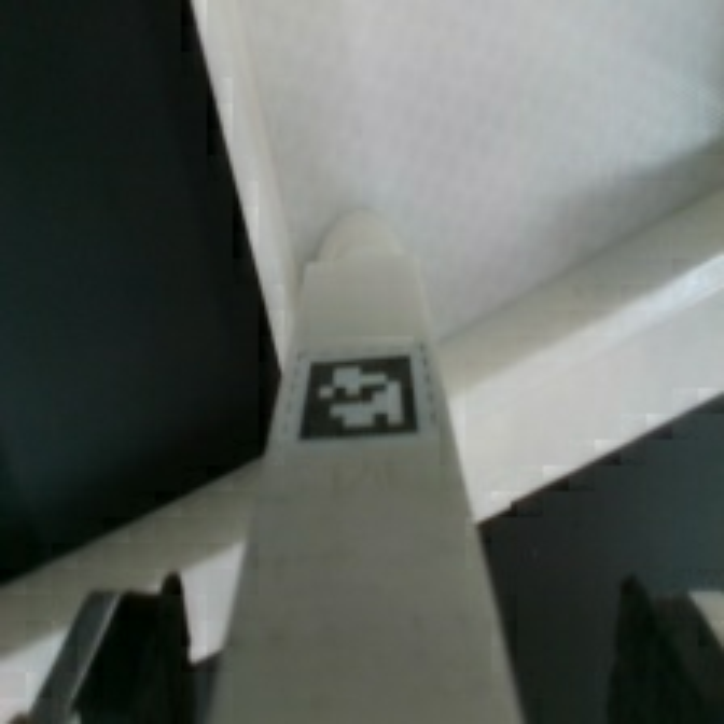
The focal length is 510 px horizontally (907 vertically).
Pixel 311,596 is at a depth of 2.5 inches.
Pixel 59,538 is at a depth of 7.7 inches.
Pixel 502,383 is at a depth of 6.4 inches.
Pixel 654,95 is at a depth of 6.8 inches.
Pixel 509,101 is at a depth of 6.7 inches.
Pixel 625,534 is at a depth of 8.4 inches.
Pixel 496,79 lies at roughly 6.6 inches from the camera.
